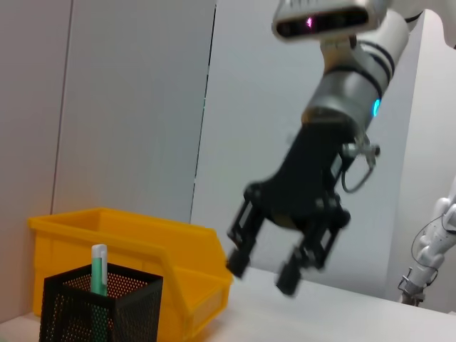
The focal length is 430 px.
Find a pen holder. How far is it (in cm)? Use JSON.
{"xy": [76, 315], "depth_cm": 33.8}
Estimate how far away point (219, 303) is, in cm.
54.0
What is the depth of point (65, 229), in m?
0.492
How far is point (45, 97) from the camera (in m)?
0.513
